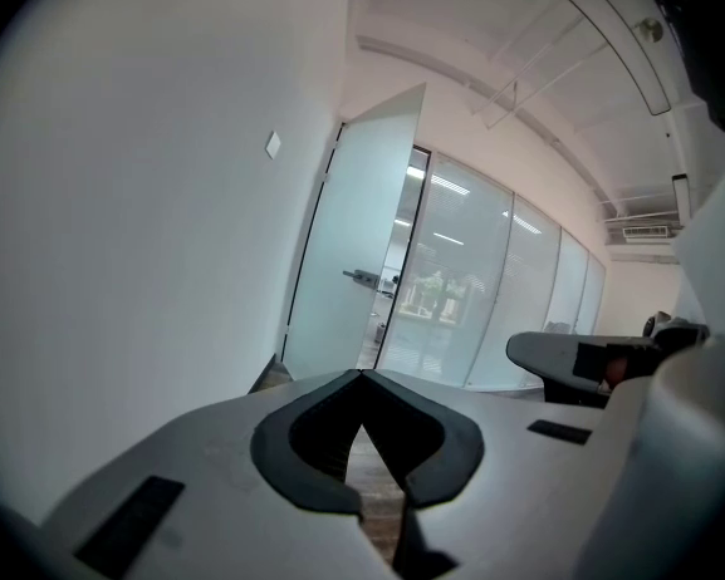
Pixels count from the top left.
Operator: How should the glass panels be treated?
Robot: Gently, avoiding any knocks.
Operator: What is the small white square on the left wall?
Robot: It looks like a light switch plate.
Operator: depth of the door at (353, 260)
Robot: I'd estimate 1.09 metres.
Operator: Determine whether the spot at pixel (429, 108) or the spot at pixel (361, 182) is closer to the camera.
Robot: I'd say the spot at pixel (361, 182).
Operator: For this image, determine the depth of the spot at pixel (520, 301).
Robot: The depth is 1.88 metres.
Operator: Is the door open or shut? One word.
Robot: Open
